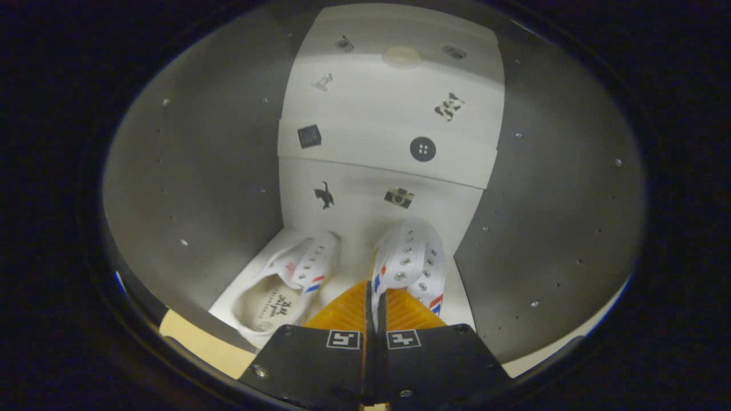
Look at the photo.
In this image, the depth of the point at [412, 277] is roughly 0.14 meters.
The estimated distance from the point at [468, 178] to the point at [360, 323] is 0.26 meters.
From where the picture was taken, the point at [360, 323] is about 0.09 meters away.
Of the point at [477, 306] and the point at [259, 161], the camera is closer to the point at [477, 306].
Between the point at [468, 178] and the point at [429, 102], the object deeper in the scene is the point at [468, 178].
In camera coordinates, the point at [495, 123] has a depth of 0.20 meters.
